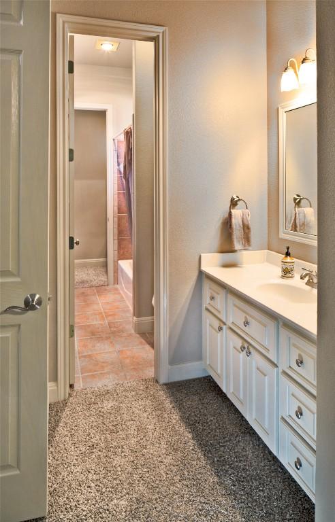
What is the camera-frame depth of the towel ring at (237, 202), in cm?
287.7
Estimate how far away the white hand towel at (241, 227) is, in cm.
283.4
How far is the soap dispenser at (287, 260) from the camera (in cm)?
253.9
